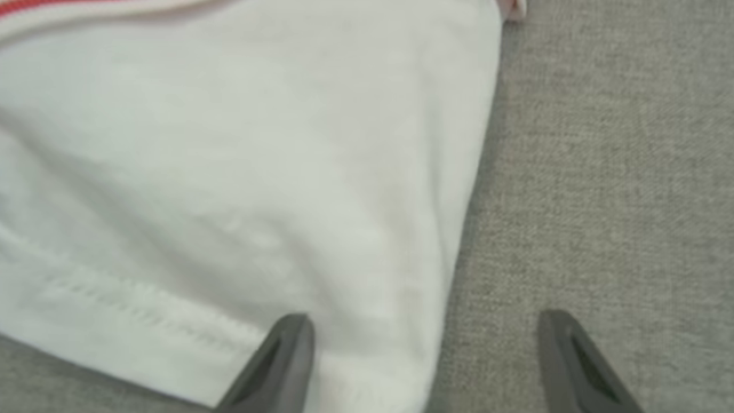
**Question:** Which lies at the greater depth: pixel (675, 287) or pixel (684, 84)?
**Answer:** pixel (684, 84)

**Question:** What distance is pixel (248, 182) from the camera at?
**Answer:** 102 mm

**Question:** what is distance between pixel (684, 84) and pixel (337, 101)
**Answer:** 85 mm

**Question:** Guess how far pixel (337, 101) is from the lens.
**Answer:** 111 mm

**Question:** What's the distance from my viewpoint to pixel (573, 209)?
**Answer:** 118 mm

